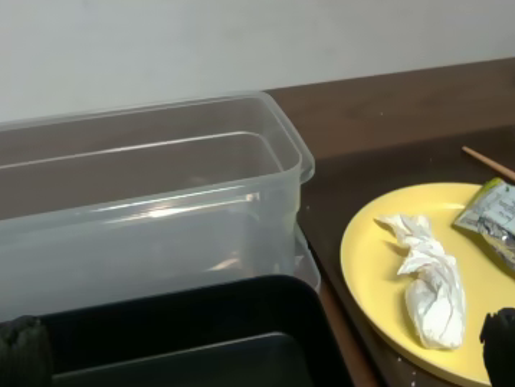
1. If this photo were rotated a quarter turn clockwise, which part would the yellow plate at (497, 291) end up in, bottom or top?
bottom
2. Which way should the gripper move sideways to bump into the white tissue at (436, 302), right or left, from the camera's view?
right
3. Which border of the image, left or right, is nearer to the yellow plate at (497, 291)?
right
